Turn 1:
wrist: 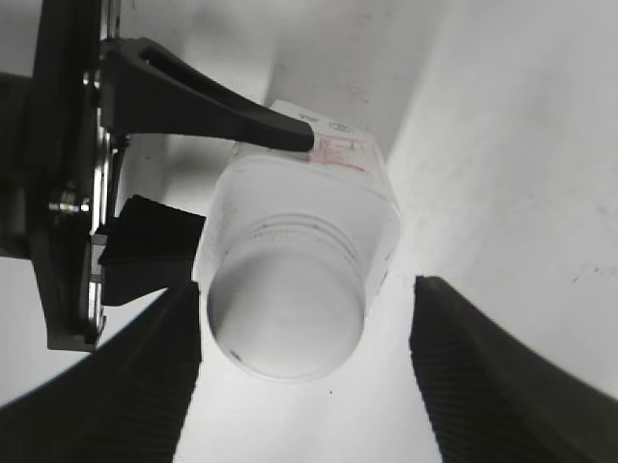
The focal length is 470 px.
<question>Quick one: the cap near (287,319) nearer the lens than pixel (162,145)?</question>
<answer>Yes</answer>
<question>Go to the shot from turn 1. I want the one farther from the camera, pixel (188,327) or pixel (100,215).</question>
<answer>pixel (100,215)</answer>
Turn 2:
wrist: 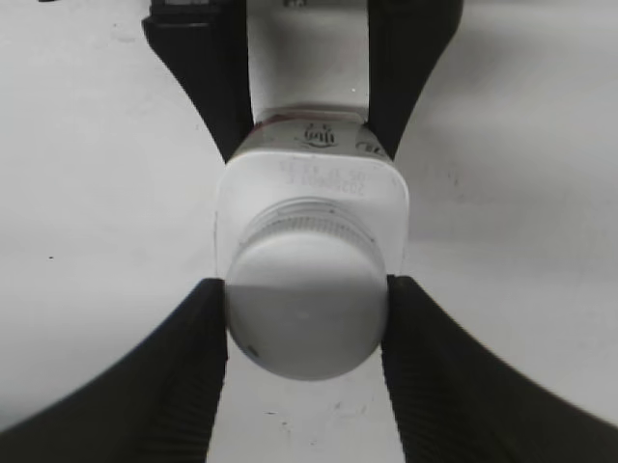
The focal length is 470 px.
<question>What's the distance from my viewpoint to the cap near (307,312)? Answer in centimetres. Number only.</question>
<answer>11.2</answer>
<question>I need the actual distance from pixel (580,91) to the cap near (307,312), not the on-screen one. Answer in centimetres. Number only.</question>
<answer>18.2</answer>
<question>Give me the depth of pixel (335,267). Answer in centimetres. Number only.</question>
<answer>10.9</answer>
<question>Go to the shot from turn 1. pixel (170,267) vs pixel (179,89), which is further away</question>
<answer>pixel (170,267)</answer>
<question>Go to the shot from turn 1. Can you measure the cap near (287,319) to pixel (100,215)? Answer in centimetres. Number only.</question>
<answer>9.8</answer>
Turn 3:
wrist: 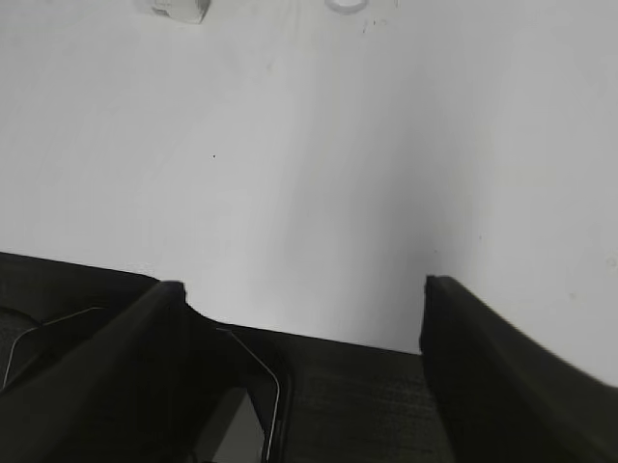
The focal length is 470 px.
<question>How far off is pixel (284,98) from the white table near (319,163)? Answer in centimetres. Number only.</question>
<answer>5.5</answer>
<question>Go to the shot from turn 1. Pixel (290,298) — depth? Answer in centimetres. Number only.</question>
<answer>11.5</answer>
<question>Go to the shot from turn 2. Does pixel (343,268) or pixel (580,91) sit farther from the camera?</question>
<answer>pixel (580,91)</answer>
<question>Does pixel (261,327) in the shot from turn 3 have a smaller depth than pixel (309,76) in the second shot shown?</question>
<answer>No</answer>
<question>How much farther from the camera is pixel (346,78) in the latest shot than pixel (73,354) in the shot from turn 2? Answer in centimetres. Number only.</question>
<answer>9.6</answer>
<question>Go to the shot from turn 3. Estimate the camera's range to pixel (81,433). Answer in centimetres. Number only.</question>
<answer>6.7</answer>
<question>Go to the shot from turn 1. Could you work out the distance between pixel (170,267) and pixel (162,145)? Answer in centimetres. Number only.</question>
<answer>7.3</answer>
